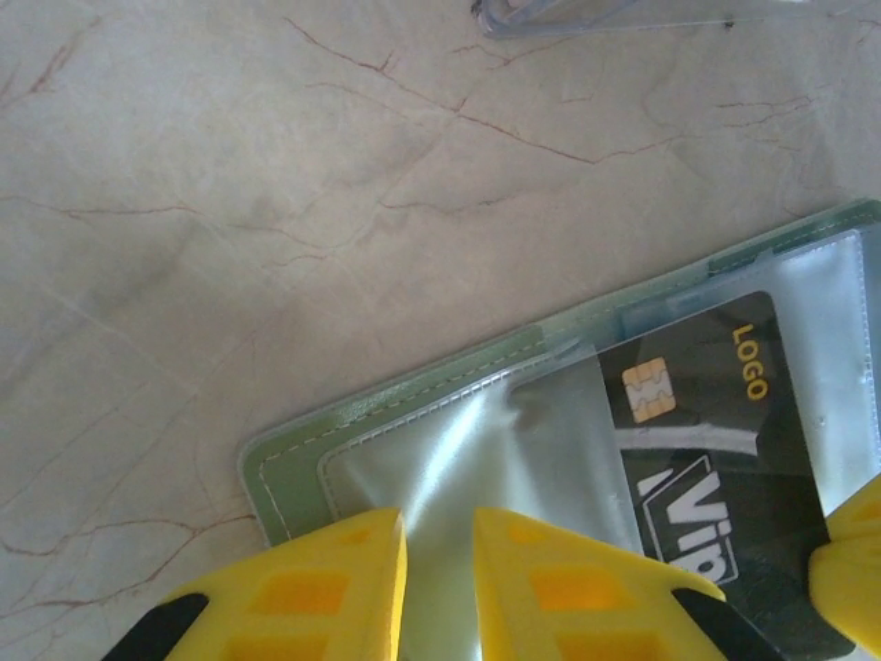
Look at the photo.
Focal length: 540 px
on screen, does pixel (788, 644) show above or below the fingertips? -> Below
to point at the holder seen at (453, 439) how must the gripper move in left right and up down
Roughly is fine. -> Right 0 cm and up 1 cm
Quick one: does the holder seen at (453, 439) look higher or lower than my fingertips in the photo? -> Higher
